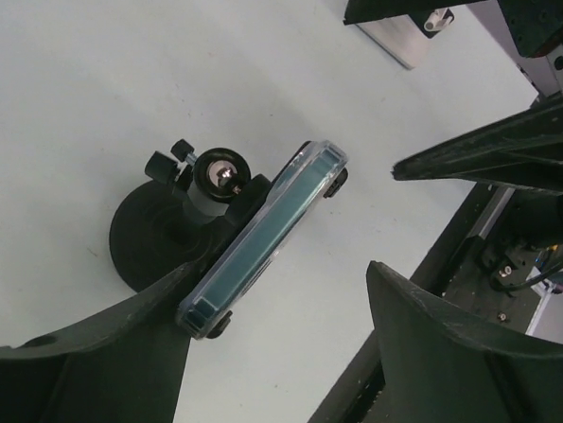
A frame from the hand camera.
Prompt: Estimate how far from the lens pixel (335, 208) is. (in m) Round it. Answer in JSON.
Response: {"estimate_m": 0.40}

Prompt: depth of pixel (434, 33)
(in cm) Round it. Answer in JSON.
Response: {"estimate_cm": 53}

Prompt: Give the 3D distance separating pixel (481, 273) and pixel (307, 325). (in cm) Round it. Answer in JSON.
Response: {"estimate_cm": 23}

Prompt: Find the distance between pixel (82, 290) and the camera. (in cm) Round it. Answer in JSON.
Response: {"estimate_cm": 29}

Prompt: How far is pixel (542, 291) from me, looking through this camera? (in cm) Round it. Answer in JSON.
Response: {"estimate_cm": 47}

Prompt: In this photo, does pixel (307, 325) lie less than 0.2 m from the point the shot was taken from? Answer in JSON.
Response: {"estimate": false}

